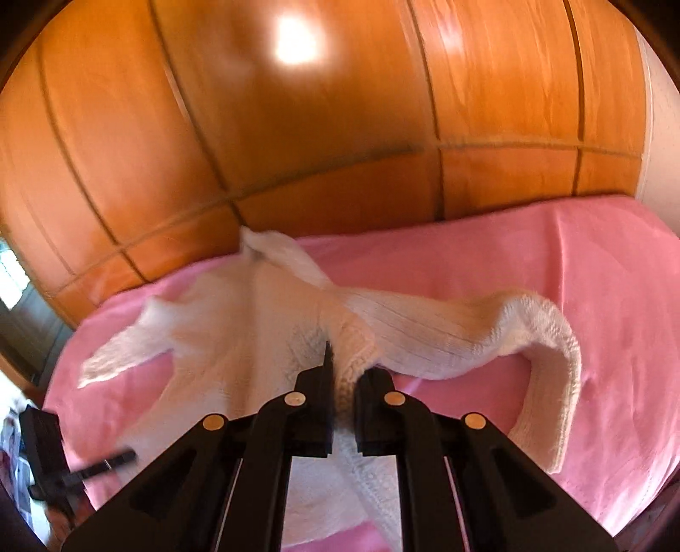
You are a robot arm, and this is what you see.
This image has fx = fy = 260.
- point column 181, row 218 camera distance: 50.6 cm.
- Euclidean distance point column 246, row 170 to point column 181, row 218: 21.2 cm.
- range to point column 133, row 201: 43.3 cm.
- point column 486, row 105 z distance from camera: 33.6 cm.
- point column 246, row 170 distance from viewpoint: 42.8 cm.
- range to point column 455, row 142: 39.7 cm.
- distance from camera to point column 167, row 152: 36.7 cm.
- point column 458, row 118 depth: 36.5 cm.
